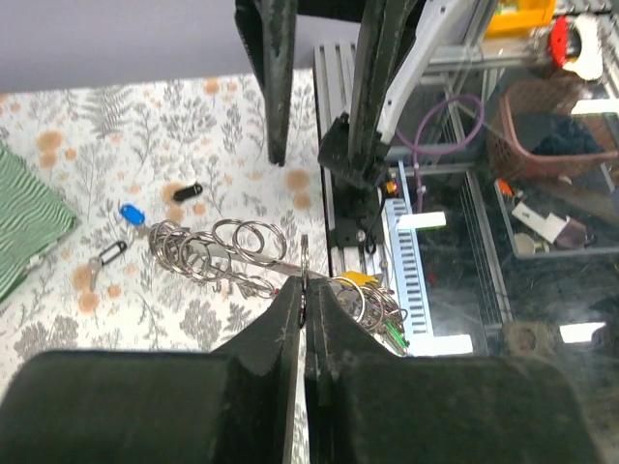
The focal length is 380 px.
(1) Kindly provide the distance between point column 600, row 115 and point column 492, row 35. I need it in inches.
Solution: 9.5 in
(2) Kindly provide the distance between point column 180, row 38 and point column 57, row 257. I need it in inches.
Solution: 17.2 in
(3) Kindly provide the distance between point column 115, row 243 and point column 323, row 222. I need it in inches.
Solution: 12.6 in
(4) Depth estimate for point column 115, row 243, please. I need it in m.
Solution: 0.573 m
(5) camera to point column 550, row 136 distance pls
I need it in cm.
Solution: 62.7 cm
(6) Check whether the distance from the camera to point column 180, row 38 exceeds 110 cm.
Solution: no
